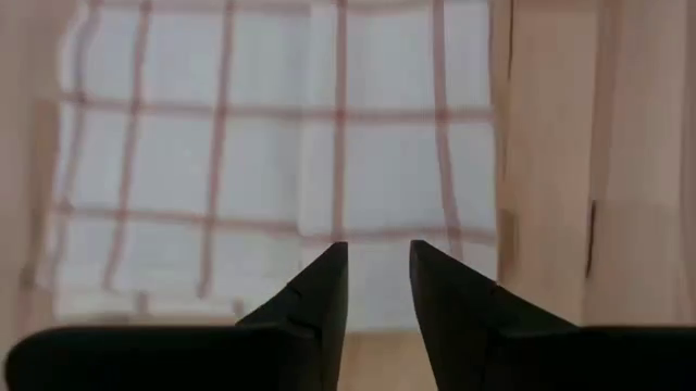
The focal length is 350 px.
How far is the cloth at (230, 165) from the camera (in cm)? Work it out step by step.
Real size ≈ 25.8 cm
Endpoints: (57, 165), (494, 165)
Size in pixels = 494 - 57 = 437 px
Depth = focal length * real size / size in pixels = 350 * 25.8 / 437 = 20.7 cm
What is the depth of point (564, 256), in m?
0.183
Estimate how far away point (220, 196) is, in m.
0.202
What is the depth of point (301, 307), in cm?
6.4
